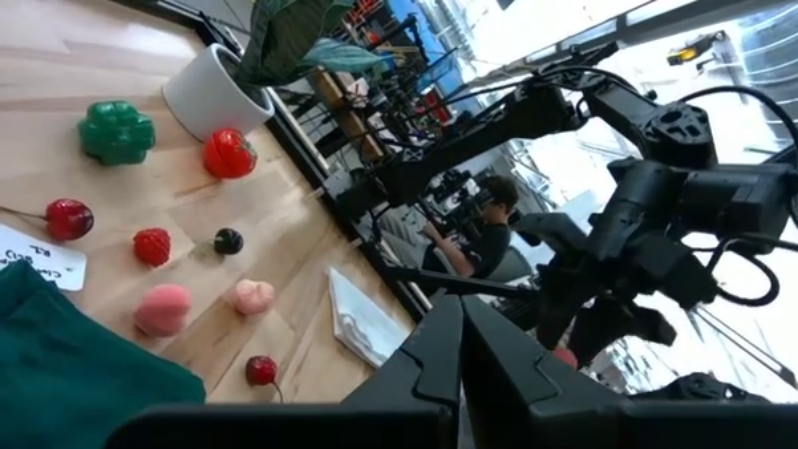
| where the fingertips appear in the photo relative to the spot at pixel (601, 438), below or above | above |
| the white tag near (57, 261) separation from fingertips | 0.262 m |
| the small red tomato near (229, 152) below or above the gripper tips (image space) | above |
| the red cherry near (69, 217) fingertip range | 0.268 m |
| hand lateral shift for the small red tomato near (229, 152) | 0.220 m left |
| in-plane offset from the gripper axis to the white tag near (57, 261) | 0.224 m left / 0.038 m down |
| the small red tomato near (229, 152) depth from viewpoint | 0.450 m |
